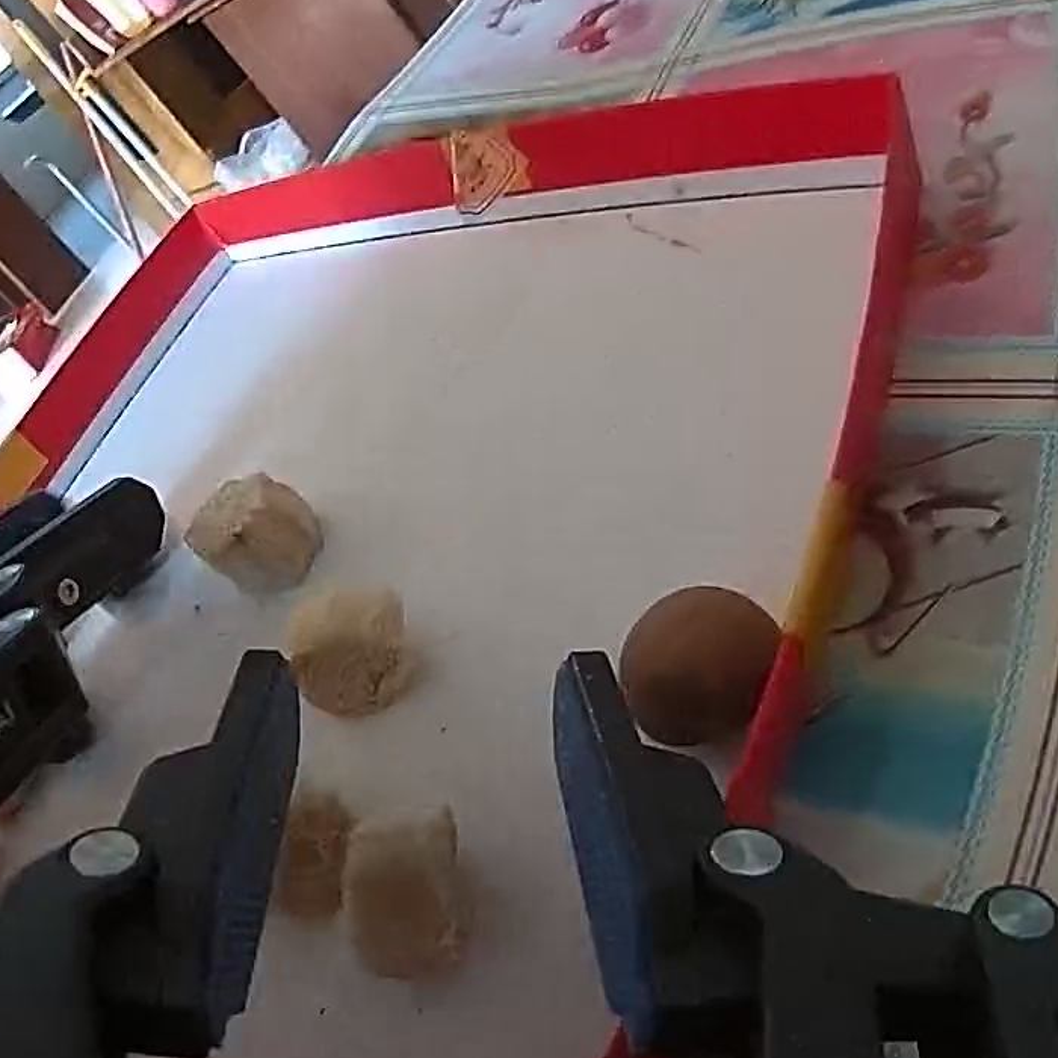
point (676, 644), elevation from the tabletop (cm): 2.3
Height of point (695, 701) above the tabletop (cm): 1.9
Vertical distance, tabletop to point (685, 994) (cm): 5.7
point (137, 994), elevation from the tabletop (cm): 8.1
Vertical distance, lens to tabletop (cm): 13.4
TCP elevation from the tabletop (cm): 3.6
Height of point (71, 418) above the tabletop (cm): 2.2
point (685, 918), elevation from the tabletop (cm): 5.4
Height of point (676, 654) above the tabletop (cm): 2.2
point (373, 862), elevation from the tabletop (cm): 1.7
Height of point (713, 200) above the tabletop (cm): 0.0
